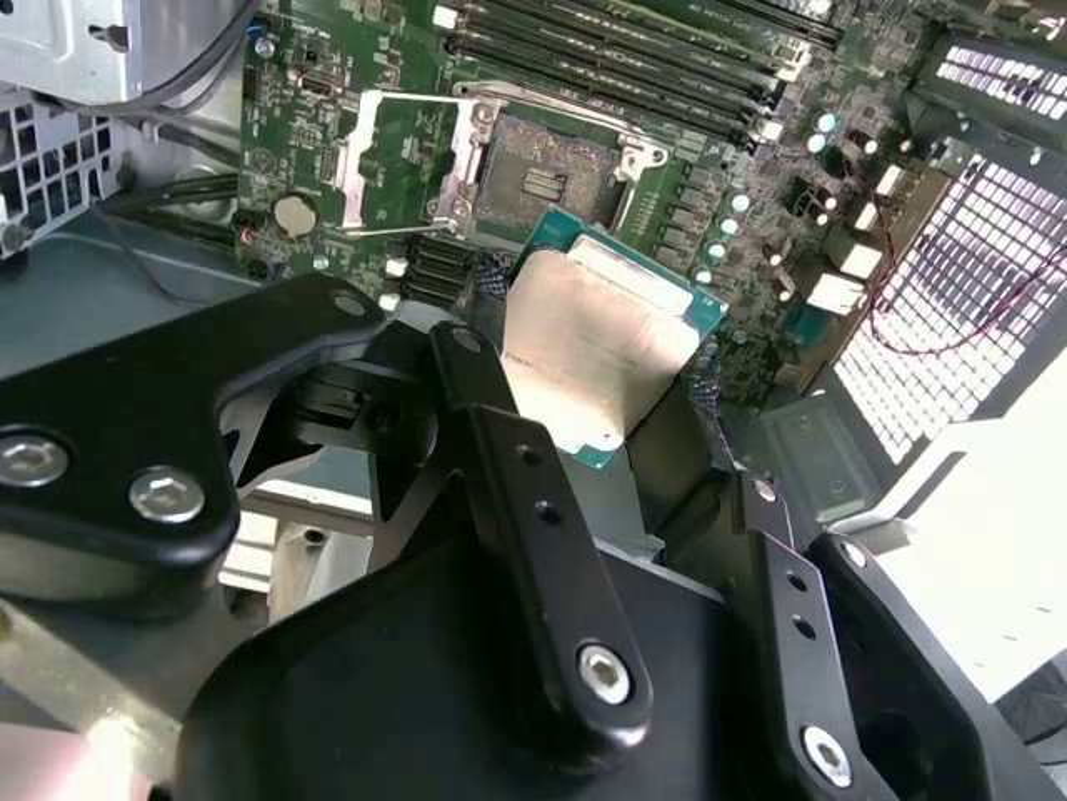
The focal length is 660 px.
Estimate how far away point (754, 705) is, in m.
0.071
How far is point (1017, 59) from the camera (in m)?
0.229
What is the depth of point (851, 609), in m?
0.104
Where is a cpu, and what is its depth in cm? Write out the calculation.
Location: (609, 326)
Opposite edges: (506, 297), (666, 389)
Apparent size = √((666 - 506)² + (389 - 297)²) = 185 px
Real size ≈ 4.2 cm
Depth = focal length × real size / apparent size = 660 × 4.2 / 185 = 15.0 cm
